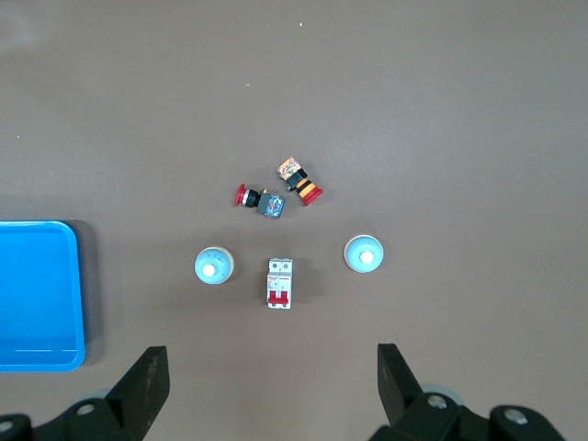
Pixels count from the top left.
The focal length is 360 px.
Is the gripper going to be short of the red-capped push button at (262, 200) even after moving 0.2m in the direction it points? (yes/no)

Yes.

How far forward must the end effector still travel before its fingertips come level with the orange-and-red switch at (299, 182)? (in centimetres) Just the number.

42.0

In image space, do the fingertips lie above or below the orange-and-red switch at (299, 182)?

Below.

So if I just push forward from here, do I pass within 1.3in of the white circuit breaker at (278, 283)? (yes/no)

No.

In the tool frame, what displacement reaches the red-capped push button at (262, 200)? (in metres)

0.039 left / 0.046 up / 0.416 forward

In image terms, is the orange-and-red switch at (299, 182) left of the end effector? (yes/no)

No.

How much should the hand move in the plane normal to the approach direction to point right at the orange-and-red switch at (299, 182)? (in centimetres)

2.1 right / 7.5 up

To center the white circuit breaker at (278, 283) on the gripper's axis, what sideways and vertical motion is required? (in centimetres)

1.2 left / 7.9 down

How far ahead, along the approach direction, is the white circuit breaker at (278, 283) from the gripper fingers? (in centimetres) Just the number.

37.6

